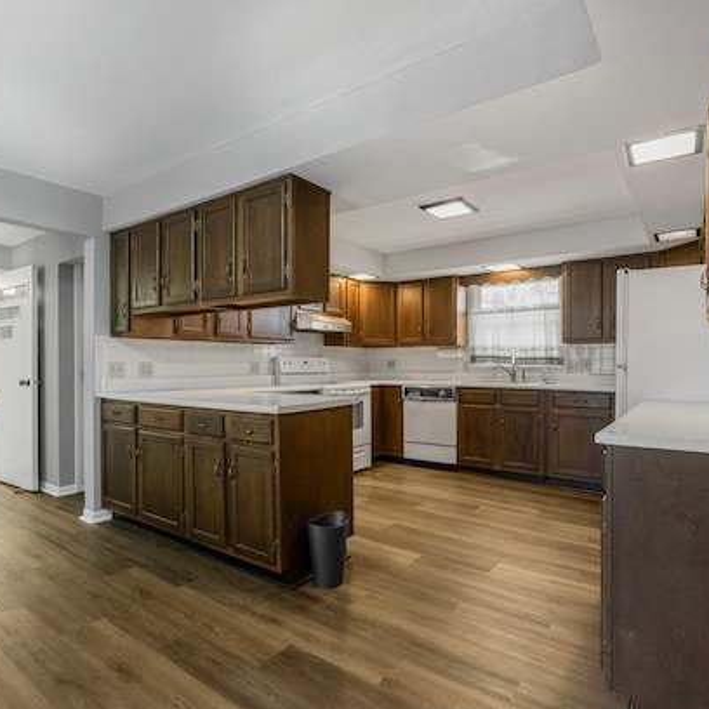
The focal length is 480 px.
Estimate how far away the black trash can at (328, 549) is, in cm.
245.1
